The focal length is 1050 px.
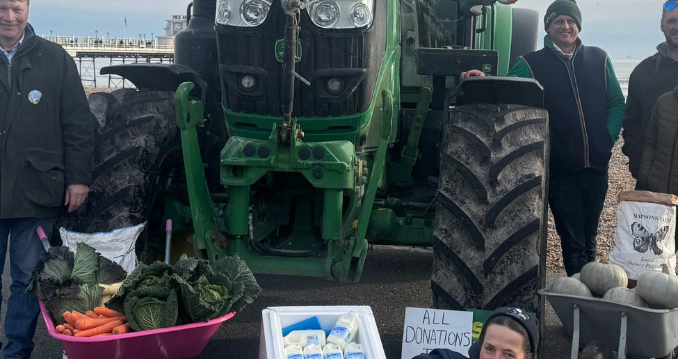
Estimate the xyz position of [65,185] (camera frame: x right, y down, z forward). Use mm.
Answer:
(-1420, 33, 5534)

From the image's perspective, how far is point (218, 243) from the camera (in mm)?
5519

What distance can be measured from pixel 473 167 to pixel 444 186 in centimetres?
18

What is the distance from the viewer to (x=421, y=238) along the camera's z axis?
20.1 ft

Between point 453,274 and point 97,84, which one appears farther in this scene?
point 97,84

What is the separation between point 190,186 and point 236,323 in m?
1.73

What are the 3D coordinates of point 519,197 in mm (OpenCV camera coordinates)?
(889, 87, 5125)

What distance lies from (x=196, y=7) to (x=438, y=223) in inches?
106

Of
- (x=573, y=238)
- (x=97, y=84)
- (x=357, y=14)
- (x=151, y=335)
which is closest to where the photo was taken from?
(x=151, y=335)

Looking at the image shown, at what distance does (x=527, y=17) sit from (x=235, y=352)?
15.8 feet

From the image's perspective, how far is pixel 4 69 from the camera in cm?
543

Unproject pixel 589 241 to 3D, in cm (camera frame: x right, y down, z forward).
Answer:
(161, 40, 669)

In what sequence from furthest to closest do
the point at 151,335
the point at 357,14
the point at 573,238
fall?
the point at 573,238, the point at 357,14, the point at 151,335

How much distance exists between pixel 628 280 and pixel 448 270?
0.90m

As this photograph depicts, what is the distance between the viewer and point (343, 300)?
761cm

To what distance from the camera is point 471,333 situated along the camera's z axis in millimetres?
4960

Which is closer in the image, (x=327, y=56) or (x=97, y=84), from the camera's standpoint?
(x=327, y=56)

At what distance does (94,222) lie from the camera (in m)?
5.60

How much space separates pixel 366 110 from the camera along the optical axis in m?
5.47

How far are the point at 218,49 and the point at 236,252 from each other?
108cm

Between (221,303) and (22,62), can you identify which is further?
(22,62)

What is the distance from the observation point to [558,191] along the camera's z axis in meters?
6.55

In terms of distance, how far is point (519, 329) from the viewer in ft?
12.2
